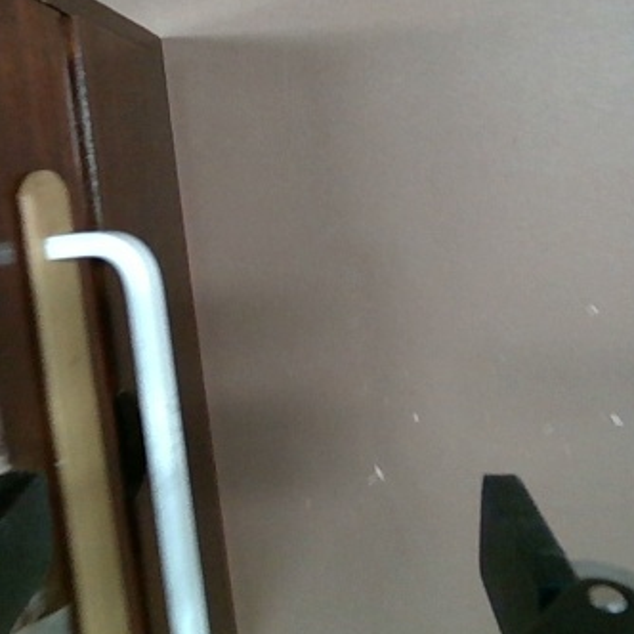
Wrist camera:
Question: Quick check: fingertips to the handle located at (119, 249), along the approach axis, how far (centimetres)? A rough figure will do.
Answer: 6

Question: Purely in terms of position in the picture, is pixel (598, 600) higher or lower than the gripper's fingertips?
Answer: lower

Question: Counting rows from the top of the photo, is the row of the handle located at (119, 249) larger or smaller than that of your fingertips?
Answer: smaller

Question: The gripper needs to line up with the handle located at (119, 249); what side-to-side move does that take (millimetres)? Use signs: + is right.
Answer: -47

